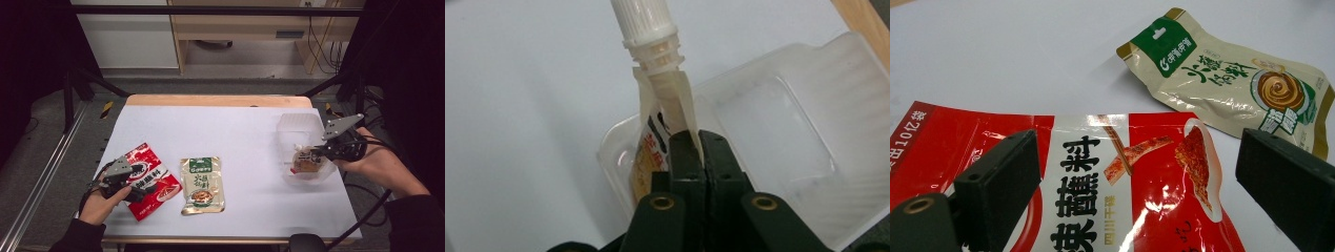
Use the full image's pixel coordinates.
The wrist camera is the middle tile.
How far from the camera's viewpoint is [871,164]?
276 mm

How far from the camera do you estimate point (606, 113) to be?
0.891 ft

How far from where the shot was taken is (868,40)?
1.309ft

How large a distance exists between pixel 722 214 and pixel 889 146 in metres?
0.254

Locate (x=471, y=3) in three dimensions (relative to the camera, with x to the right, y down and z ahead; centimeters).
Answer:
(-18.0, -11.3, 27.5)

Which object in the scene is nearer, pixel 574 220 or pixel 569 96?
pixel 574 220

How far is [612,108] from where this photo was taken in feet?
0.899

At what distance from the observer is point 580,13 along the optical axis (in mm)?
296

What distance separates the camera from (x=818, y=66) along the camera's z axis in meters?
0.282

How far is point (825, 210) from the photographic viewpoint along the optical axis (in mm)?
283

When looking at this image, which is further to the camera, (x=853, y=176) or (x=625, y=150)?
(x=853, y=176)

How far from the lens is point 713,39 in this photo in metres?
0.321

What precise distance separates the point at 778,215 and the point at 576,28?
277 millimetres

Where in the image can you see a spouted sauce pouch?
(657, 87)

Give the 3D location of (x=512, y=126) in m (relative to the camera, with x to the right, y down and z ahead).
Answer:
(-0.132, 0.000, 0.251)

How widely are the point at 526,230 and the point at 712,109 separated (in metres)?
0.196

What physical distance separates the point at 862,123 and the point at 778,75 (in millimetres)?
93

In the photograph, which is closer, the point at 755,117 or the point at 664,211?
the point at 664,211
